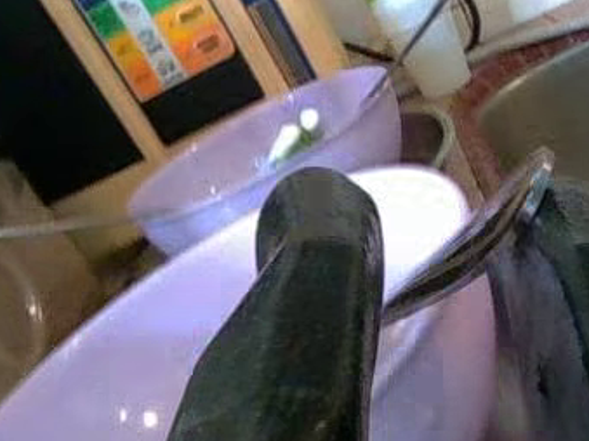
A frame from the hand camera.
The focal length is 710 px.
Which one is closer up, pixel (440, 58) or pixel (46, 320)? Pixel (46, 320)
Next: pixel (254, 78) or pixel (473, 259), which is closer to the camera? Pixel (473, 259)
How far is pixel (390, 28) from where the picture was taken? Roughly is fine. Write numbers in words. Four hundred sixty-five millimetres
Determine whether pixel (37, 44) is positioned at a distance of less than 220 millimetres from the camera. No
Depth estimate for pixel (37, 89), please. Roughly is fine. Write numbers in words. Four hundred thirty-six millimetres
Between pixel (37, 44) and pixel (46, 320), what's the distance? Roughly is fine. Write numbers in words. One hundred sixty-two millimetres
